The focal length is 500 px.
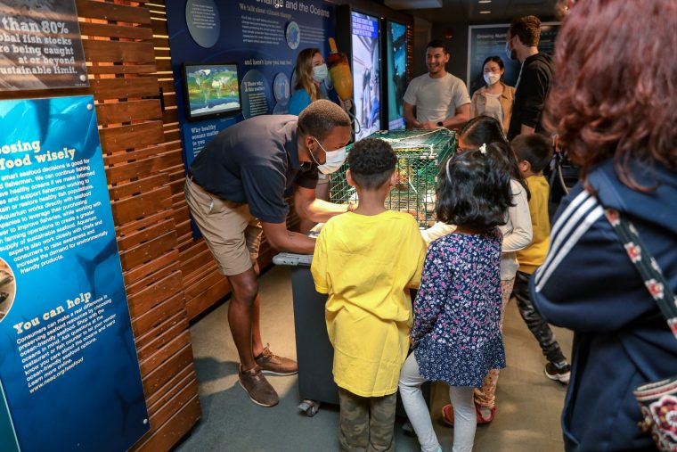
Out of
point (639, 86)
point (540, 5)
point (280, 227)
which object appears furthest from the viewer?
point (540, 5)

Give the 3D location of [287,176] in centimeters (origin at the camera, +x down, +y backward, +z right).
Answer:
(-25, -247, -25)

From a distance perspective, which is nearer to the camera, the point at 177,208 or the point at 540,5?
the point at 177,208

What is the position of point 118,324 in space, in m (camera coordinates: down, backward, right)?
(0.37, -1.86, -0.82)

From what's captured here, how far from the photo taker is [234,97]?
368 cm

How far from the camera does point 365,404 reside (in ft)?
6.77

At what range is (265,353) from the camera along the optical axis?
2.92 meters

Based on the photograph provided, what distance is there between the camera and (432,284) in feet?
5.52

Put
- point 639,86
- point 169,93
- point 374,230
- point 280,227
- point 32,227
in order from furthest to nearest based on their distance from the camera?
point 169,93 → point 280,227 → point 374,230 → point 32,227 → point 639,86

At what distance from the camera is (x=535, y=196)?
252 centimetres

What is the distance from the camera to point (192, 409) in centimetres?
236

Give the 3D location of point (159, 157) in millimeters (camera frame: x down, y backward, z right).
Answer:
(-278, -2021, -728)

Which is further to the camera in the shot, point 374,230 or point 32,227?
point 374,230

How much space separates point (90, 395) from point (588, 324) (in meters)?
1.66

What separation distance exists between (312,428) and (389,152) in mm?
1393

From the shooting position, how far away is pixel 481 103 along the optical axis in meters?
4.98

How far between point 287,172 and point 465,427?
1357 mm

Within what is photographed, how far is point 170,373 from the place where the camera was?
2191 millimetres

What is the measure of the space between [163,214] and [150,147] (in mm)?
279

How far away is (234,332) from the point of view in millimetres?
2646

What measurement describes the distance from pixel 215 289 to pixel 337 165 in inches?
71.4

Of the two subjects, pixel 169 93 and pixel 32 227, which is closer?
pixel 32 227

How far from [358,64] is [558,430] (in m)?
4.65
